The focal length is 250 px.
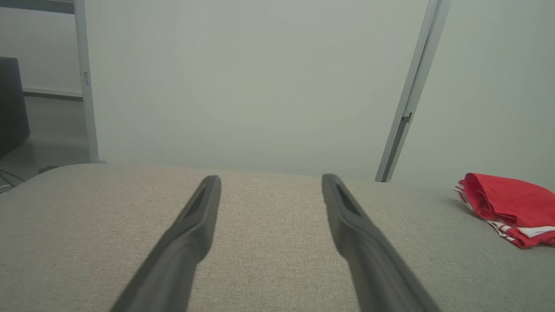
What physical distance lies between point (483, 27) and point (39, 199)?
3.895 ft

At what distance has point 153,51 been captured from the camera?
707 millimetres

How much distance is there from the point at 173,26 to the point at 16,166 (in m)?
1.385

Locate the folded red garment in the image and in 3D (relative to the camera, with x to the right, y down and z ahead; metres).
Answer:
(522, 209), at (0.464, 0.101, 0.464)

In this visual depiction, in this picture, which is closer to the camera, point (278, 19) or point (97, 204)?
point (97, 204)

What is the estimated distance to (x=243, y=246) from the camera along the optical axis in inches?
12.58

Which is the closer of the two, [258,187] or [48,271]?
[48,271]

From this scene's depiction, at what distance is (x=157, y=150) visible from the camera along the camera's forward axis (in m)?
0.807

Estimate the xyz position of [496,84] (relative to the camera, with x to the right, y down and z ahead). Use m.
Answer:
(0.749, -0.247, 0.858)

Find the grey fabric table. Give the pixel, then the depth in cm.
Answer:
[47,236], 29.3 cm

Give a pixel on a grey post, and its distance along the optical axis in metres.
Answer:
(413, 90), 0.855 metres

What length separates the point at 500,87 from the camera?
86.3 cm

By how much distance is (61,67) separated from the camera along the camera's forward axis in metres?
2.238

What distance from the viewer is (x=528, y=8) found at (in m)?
0.773

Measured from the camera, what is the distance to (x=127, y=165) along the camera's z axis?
49.8 centimetres

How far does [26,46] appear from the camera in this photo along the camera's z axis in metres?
2.102

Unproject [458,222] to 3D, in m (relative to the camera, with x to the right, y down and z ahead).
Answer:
(0.328, 0.121, 0.451)

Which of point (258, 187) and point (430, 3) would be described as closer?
point (258, 187)

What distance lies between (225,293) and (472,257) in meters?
0.353

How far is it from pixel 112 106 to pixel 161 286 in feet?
2.775
